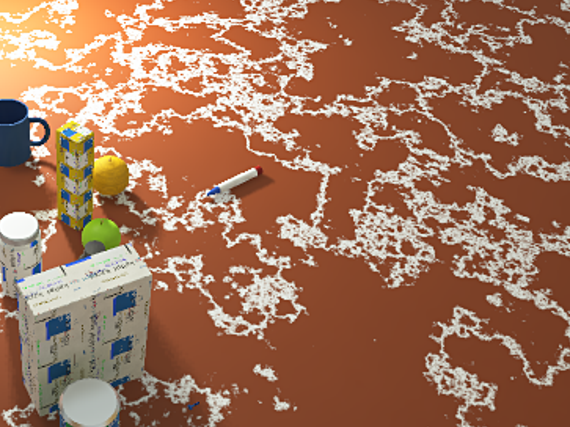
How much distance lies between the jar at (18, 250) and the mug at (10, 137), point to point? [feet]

1.1

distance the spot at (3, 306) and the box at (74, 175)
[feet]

0.8

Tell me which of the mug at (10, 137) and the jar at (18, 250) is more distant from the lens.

mug

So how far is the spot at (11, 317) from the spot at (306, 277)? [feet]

1.5

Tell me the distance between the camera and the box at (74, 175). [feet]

4.0

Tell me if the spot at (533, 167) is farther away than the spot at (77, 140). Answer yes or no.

Yes.

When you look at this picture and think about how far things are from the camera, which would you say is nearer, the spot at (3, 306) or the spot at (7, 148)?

spot at (3, 306)

